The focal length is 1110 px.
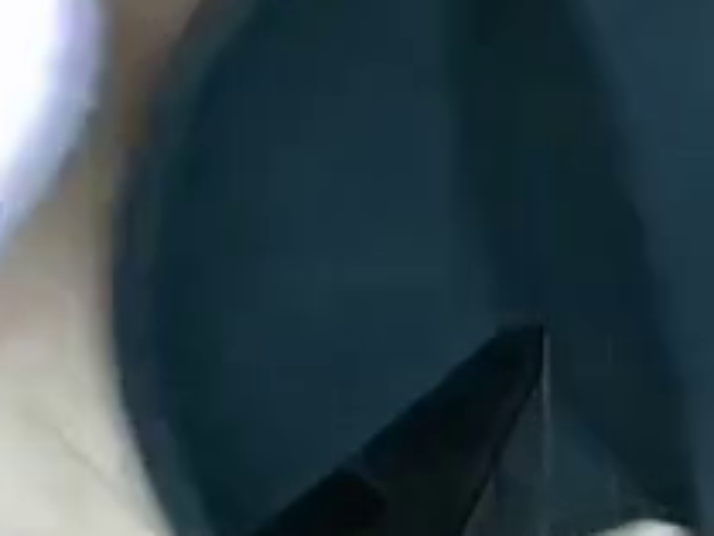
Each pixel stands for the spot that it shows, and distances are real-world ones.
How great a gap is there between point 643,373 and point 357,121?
41 millimetres

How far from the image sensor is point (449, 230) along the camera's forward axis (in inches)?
4.92

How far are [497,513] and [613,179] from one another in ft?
0.124

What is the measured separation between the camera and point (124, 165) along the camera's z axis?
0.442ft

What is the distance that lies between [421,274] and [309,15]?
3.1 centimetres

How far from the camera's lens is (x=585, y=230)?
107 mm

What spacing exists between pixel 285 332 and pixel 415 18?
3.8cm

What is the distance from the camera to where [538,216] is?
0.113 metres

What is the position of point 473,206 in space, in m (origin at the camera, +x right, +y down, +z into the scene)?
(0.013, -0.007, 0.123)

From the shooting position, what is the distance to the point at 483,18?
0.360 feet

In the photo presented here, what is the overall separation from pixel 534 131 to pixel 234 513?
57mm

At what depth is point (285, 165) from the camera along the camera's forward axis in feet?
0.405

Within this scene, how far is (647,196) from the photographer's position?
0.323ft

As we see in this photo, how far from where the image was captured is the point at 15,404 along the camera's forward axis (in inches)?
5.49

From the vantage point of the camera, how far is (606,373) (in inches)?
4.44

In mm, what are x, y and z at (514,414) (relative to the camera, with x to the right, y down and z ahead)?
(12, 11, 84)

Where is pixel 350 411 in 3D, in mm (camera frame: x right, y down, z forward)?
(0, 16, 133)
